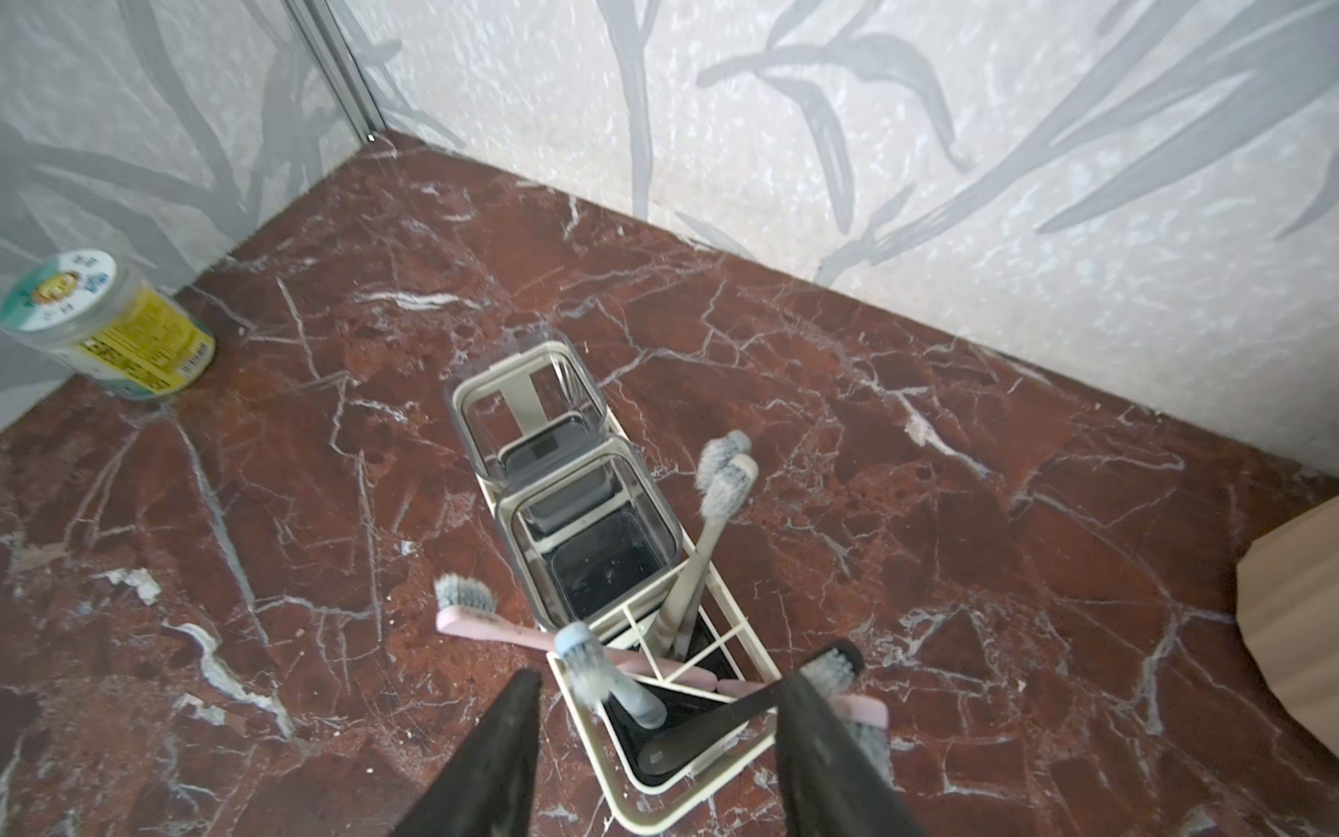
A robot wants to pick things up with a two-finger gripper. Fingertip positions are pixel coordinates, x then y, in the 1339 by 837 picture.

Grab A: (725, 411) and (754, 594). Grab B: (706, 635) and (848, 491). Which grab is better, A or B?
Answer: A

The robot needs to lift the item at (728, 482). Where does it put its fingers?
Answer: [[668, 497], [772, 492]]

